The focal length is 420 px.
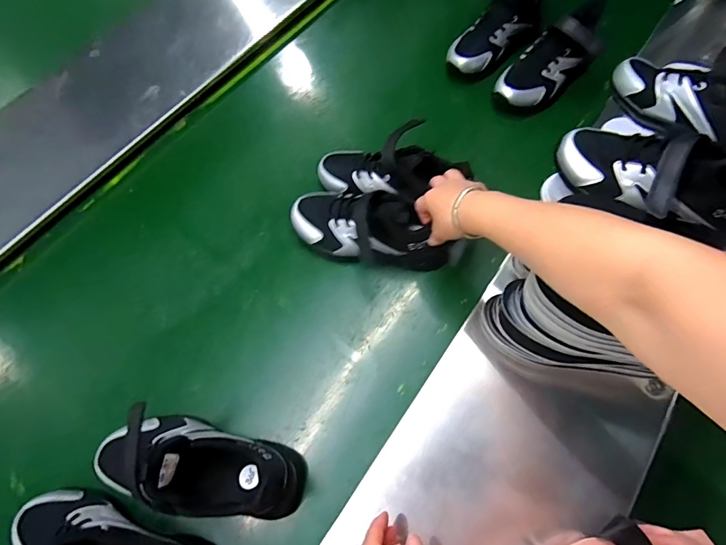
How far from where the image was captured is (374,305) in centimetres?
55.5

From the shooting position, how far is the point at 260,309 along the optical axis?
0.55m

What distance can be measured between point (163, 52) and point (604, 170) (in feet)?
2.40

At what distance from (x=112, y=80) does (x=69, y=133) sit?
4.92 inches

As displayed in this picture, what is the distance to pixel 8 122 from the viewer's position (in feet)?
2.10

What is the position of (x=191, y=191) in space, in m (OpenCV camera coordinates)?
(-0.262, -0.124, 0.656)

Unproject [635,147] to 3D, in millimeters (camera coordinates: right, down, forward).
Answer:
(295, -135, 434)

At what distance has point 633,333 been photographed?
0.830ft

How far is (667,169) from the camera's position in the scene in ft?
1.26

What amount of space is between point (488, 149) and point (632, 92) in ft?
0.79

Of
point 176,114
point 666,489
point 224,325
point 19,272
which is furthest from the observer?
point 176,114

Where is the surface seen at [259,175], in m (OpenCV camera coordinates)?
(-0.159, -0.149, 0.652)

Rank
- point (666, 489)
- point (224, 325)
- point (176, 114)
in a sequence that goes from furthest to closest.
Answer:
point (176, 114) → point (224, 325) → point (666, 489)

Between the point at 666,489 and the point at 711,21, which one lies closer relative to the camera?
the point at 666,489

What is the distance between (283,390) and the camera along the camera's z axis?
51.6 centimetres

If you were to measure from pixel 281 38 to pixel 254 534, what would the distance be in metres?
0.76

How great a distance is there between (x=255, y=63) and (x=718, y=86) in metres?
0.66

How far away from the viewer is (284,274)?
56.5 centimetres

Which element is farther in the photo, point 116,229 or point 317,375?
point 116,229

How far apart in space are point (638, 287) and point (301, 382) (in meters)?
0.39

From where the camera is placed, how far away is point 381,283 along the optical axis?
1.887 feet

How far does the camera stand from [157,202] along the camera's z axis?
2.122 ft

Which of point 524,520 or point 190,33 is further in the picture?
point 190,33
